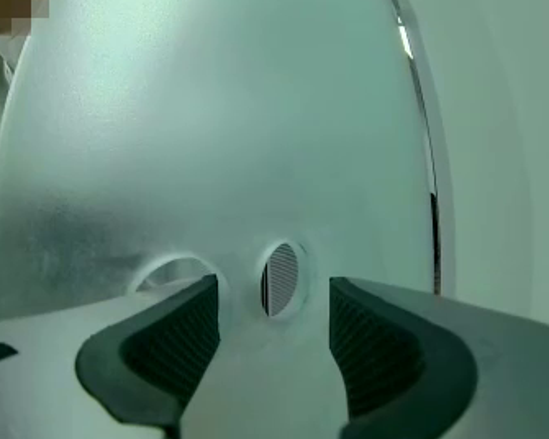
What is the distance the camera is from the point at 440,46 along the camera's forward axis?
0.556 m

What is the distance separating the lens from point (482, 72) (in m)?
0.490

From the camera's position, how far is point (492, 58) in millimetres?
457

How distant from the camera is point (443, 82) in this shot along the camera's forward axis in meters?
0.579

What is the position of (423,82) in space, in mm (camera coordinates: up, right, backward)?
(402, 478, -624)

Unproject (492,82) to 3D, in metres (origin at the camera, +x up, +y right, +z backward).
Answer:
(0.331, 0.609, -0.478)

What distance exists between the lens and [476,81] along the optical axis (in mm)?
509

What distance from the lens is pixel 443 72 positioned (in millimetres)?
572

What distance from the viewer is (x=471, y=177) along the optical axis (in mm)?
577

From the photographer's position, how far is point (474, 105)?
1.738 feet

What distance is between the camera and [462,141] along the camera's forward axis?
0.576 meters

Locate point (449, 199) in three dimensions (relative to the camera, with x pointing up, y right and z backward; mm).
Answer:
(35, 499, -629)
